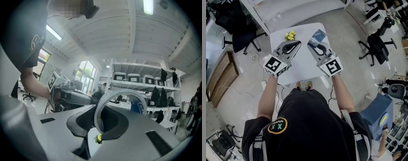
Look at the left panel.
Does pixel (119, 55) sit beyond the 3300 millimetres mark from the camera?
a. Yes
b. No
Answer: b. No
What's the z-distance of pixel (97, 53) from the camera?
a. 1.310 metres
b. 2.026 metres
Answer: b. 2.026 metres
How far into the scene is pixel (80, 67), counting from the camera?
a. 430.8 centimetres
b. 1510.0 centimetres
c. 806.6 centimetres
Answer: a. 430.8 centimetres
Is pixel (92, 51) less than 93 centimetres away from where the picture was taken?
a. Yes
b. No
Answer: b. No
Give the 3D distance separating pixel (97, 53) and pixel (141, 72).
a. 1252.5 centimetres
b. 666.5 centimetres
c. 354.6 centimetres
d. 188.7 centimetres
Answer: d. 188.7 centimetres
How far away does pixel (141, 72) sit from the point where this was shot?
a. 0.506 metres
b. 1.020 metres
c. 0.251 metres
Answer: b. 1.020 metres
